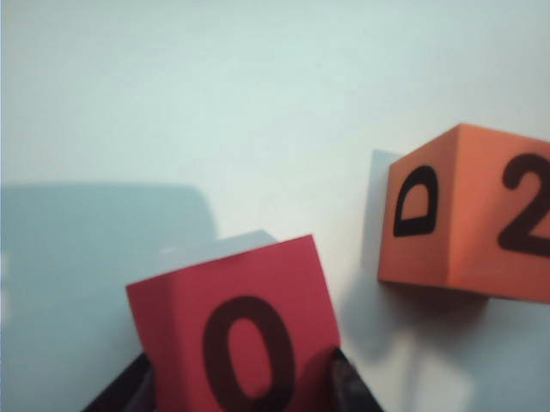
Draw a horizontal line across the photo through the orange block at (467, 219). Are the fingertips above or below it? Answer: Below.
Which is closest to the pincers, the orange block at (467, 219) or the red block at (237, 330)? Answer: The red block.
